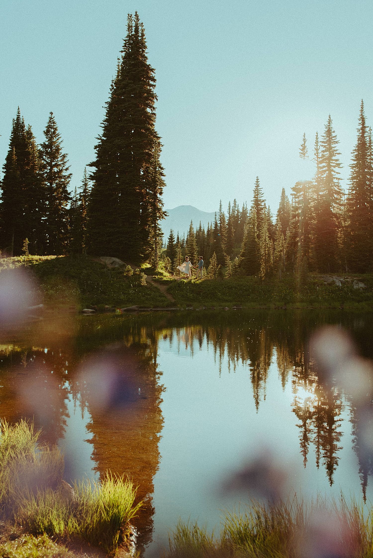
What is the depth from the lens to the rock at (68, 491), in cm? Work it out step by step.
Opposite edges: (60, 484), (74, 498)
Physical size across the line of sight ≈ 24.7 cm
Size in the image = √((74 − 60)² + (498 − 484)²) = 20 px
Focal length ≈ 390 px
Depth = focal length × physical size / size in the image = 390 × 24.7 / 20 = 481.6 cm
